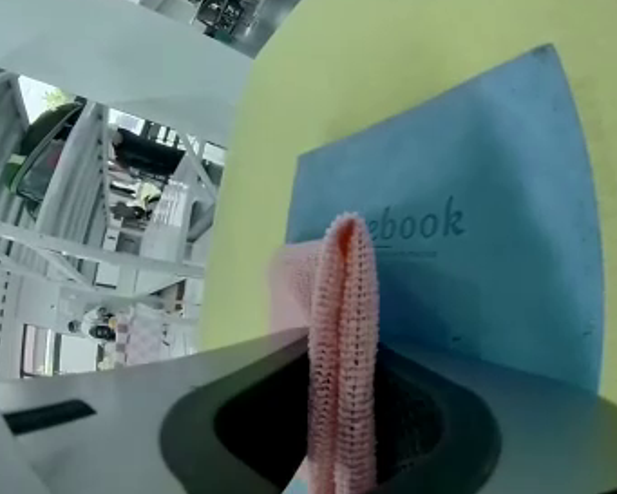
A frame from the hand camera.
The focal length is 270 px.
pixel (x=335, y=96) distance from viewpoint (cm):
17.2
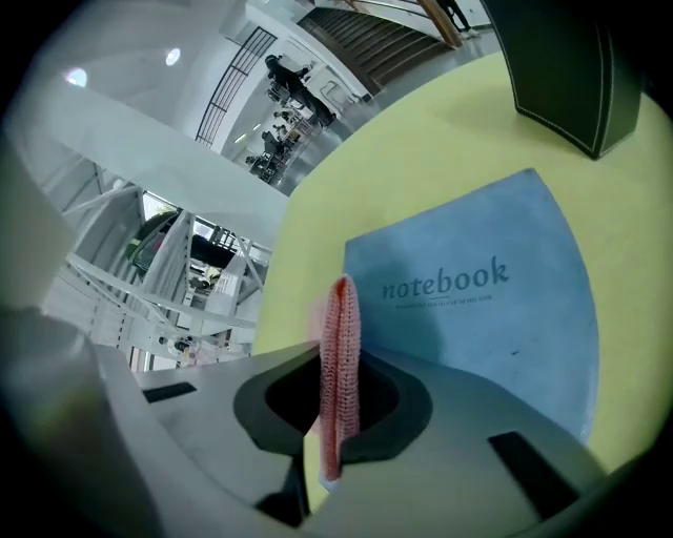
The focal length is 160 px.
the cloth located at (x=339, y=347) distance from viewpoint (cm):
9.1
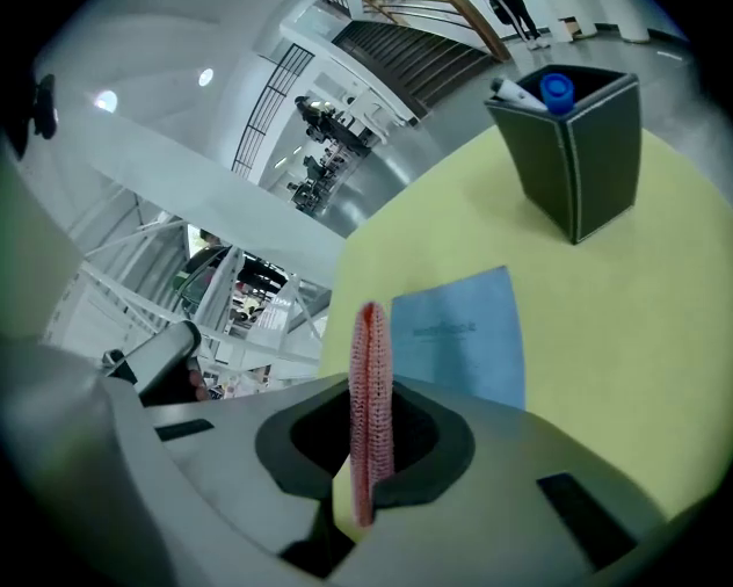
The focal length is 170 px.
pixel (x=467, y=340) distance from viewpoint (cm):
14.5
